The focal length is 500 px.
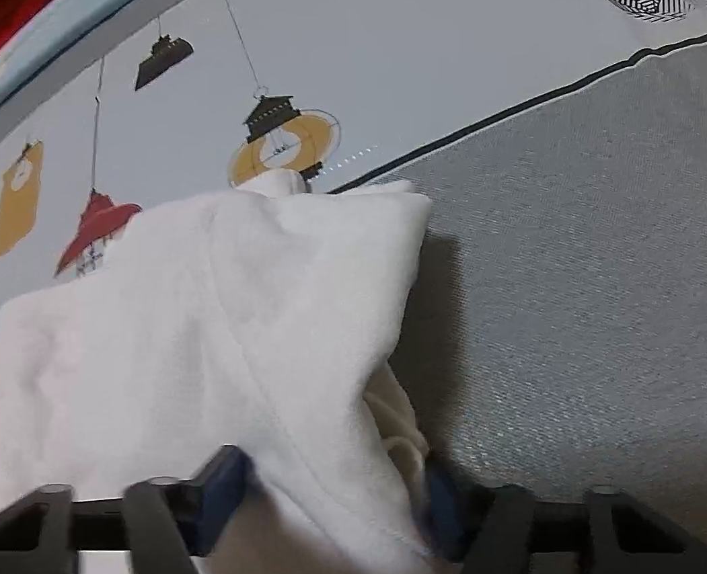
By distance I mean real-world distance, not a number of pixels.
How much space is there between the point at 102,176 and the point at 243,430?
0.852 ft

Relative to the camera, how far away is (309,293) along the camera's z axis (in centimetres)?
15.2

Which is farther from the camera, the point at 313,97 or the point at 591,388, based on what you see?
the point at 313,97

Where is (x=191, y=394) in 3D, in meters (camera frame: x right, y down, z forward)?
(-0.053, 0.035, 0.157)

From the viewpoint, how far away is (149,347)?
16.9 centimetres

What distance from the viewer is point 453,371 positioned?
184mm

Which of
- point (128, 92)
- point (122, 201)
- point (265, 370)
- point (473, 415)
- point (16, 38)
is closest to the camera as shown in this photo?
point (265, 370)

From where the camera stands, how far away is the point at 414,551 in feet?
0.399

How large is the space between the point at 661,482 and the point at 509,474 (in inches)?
2.21

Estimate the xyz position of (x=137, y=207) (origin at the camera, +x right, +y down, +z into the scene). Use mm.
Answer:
(-132, -52, 289)

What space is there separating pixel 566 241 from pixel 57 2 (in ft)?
2.321

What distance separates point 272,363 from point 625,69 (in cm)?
22.0

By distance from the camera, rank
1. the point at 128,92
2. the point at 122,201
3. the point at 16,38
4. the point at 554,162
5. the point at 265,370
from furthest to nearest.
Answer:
the point at 16,38 → the point at 128,92 → the point at 122,201 → the point at 554,162 → the point at 265,370

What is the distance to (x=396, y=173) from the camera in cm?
23.0

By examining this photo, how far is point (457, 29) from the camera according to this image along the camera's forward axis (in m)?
0.259

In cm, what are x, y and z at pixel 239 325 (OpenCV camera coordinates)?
(-3.6, 1.2, 15.4)

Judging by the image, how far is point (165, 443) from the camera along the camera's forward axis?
0.155 meters

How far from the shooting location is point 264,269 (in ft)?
0.525

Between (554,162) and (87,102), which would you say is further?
(87,102)

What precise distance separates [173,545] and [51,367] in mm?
155

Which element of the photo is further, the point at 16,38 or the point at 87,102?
the point at 16,38

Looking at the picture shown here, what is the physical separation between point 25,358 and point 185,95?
217 millimetres

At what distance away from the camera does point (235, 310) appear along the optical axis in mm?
156
